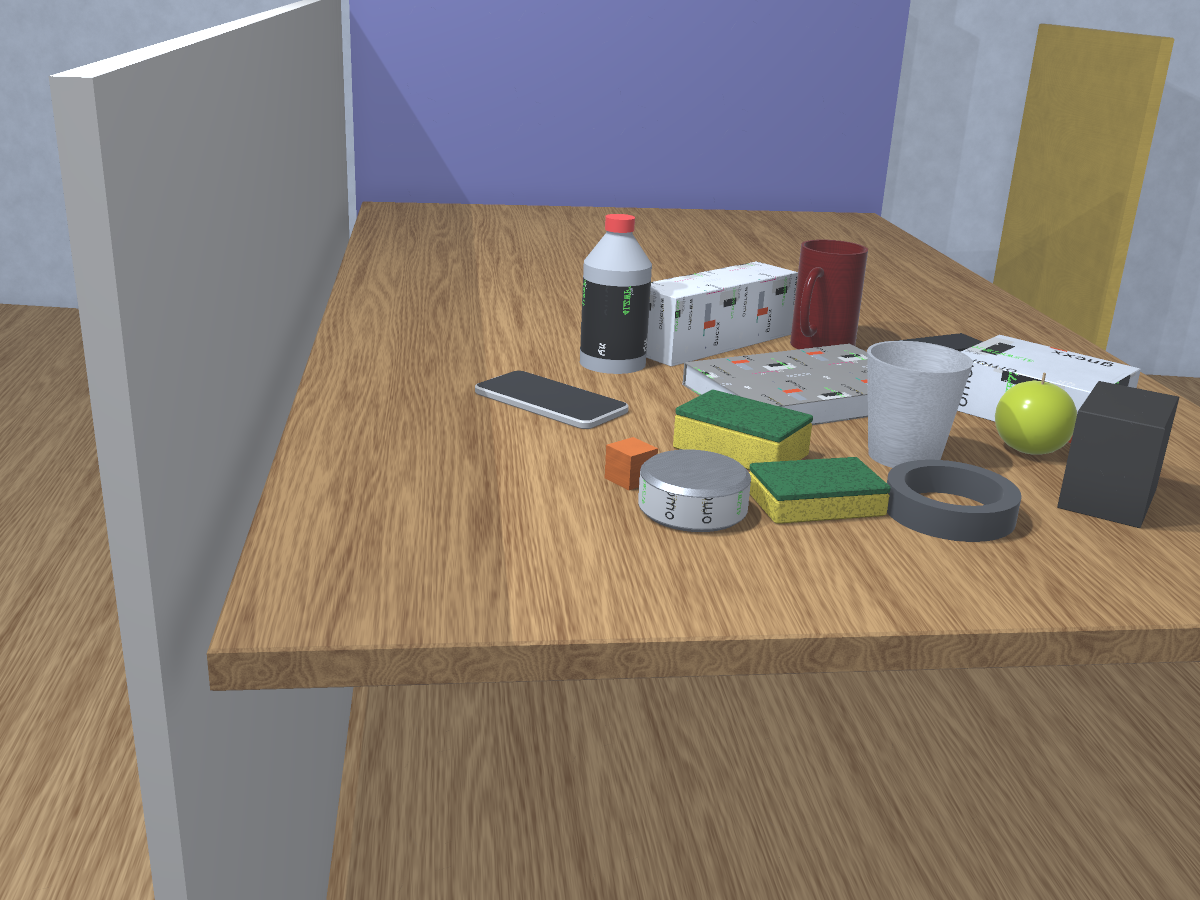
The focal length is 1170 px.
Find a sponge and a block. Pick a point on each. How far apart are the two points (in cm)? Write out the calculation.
Sponge: at (818, 490), depth ≈ 89.3 cm
Block: at (627, 461), depth ≈ 93.2 cm
Gap across the image ≈ 14.7 cm
Depth gap = 93.2 − 89.3 = 3.9 cm
Straight-line distance = √(gap across the image² + depth gap²) = √(14.7² + 3.9²) = 15.2 cm
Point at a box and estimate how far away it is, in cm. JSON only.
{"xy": [1117, 453], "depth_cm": 90.7}
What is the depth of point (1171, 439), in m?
1.103
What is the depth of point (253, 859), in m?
1.009
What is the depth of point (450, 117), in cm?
194.6
